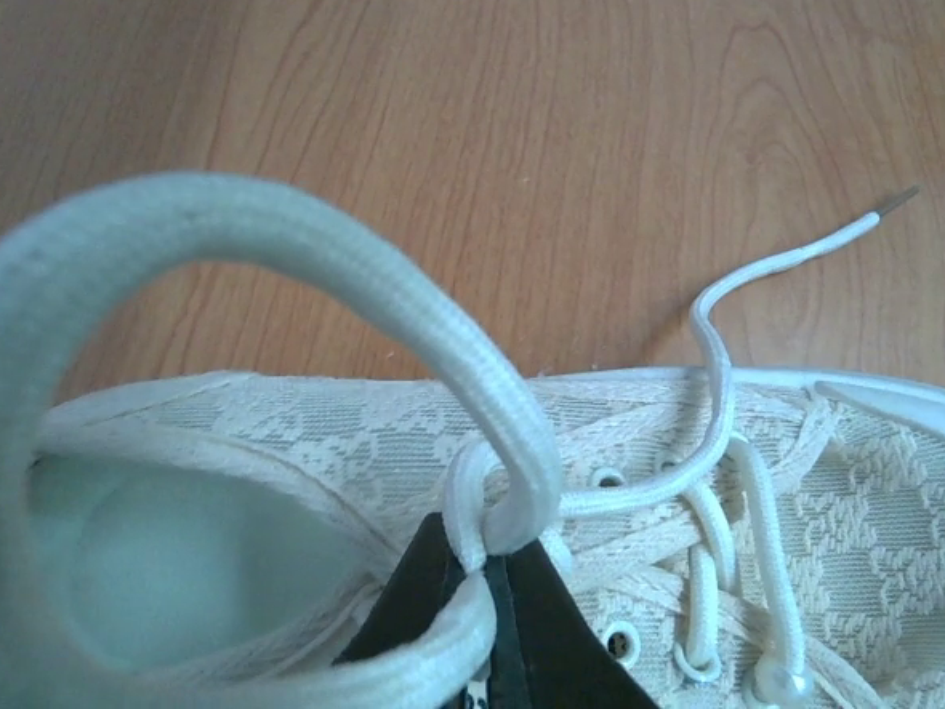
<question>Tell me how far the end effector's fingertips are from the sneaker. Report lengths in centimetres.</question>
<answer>6.1 cm</answer>
